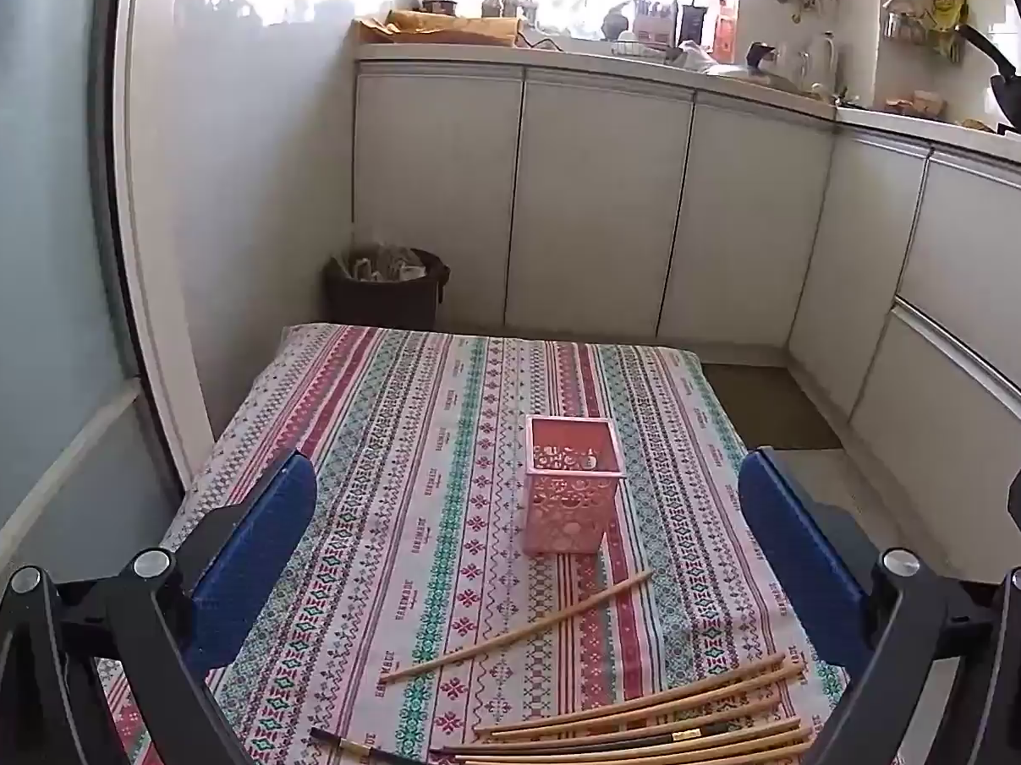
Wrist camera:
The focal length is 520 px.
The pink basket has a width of 7.0 cm.
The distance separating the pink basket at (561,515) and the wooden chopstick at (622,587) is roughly 8.0 cm.
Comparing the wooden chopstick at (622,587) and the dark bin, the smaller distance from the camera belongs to the wooden chopstick.
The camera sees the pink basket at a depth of 39.0 cm.
